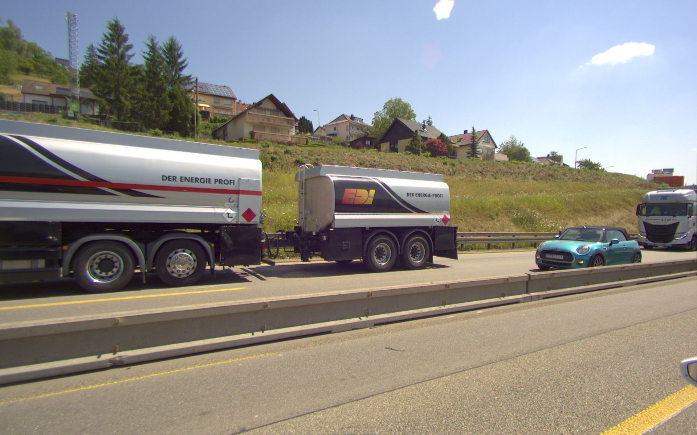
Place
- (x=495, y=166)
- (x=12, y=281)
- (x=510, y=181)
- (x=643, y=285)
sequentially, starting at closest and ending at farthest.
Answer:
1. (x=12, y=281)
2. (x=643, y=285)
3. (x=510, y=181)
4. (x=495, y=166)

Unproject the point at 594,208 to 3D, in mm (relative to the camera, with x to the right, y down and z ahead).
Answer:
(25093, -1134, 36881)

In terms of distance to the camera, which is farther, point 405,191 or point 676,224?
point 676,224

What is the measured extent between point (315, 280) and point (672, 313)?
21.6 ft

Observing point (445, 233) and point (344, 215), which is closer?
point (344, 215)

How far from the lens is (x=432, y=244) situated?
1139 cm

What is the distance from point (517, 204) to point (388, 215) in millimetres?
21889

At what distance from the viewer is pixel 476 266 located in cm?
1106

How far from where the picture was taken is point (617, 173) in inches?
2921

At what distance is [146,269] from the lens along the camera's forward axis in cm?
746

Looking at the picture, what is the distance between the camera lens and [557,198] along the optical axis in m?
35.1

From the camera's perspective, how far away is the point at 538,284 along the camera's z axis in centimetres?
725

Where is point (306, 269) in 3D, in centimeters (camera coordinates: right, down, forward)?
(-124, 130, 988)

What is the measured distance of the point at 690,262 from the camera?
11449 mm

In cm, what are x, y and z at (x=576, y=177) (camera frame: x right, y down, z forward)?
(4037, -740, 6413)

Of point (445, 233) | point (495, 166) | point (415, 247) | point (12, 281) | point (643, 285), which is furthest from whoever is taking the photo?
point (495, 166)

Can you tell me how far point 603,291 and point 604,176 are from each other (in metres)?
76.7

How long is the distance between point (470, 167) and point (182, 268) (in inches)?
2019

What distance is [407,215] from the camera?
1072cm

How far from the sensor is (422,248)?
36.8 ft

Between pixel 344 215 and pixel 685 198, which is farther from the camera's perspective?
pixel 685 198

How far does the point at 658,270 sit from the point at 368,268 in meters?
8.20

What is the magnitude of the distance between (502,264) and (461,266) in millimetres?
1795
